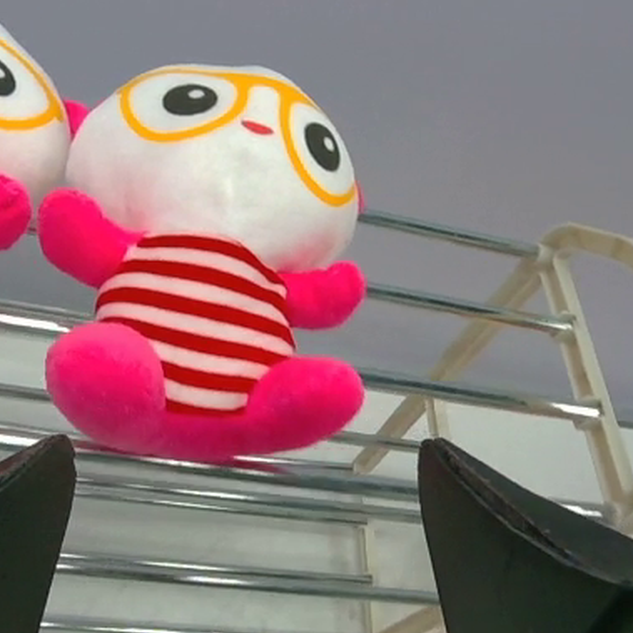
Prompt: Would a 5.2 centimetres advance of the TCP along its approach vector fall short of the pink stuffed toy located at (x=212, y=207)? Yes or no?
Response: Yes.

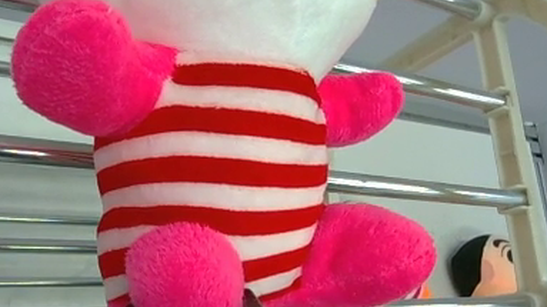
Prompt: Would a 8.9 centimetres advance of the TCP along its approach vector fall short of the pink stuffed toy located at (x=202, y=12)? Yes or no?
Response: No.

